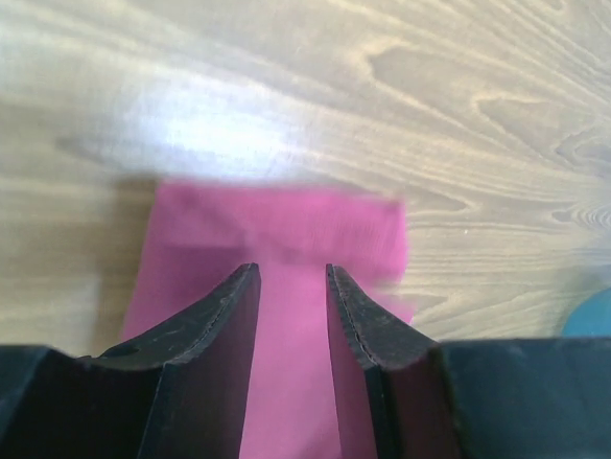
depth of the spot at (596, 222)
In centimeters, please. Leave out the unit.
45.9
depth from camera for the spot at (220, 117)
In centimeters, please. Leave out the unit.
18.1
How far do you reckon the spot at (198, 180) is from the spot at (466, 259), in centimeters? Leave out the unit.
22.6
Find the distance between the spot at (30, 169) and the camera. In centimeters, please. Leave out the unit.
14.5
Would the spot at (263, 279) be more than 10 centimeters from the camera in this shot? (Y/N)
Y
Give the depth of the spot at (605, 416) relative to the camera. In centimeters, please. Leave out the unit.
3.0
